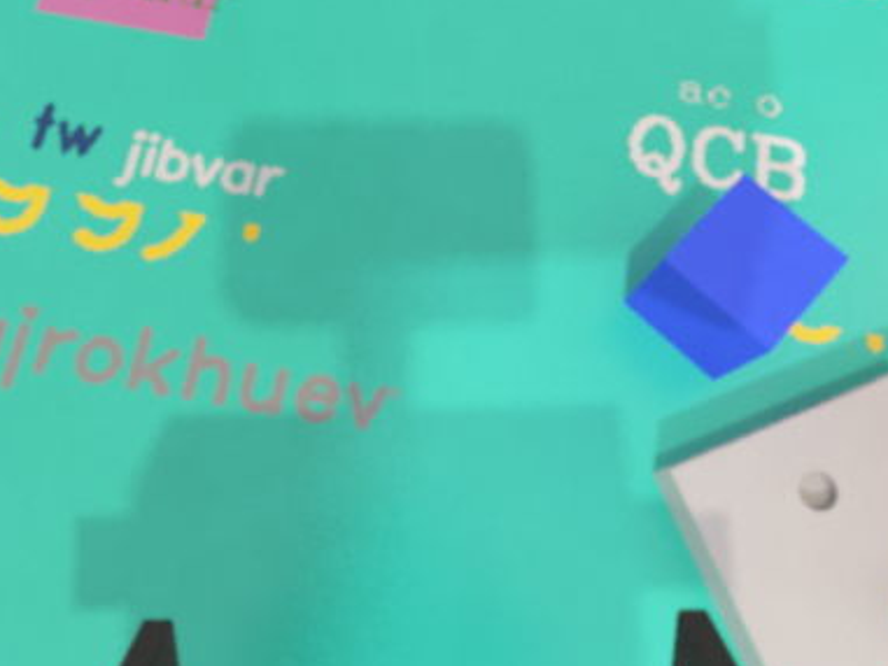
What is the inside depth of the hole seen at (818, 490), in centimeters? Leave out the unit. 0.4
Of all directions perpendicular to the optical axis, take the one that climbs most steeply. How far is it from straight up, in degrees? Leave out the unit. 73
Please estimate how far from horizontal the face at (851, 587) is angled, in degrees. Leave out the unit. 0
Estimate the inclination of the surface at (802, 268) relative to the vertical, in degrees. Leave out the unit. 90
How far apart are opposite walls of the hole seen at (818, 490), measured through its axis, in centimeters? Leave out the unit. 1.0
